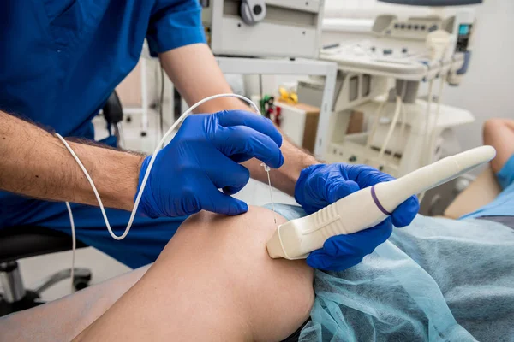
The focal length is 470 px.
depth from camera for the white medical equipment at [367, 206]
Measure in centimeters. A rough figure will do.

Around 46 cm

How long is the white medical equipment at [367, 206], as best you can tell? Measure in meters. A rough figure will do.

Around 0.24 m

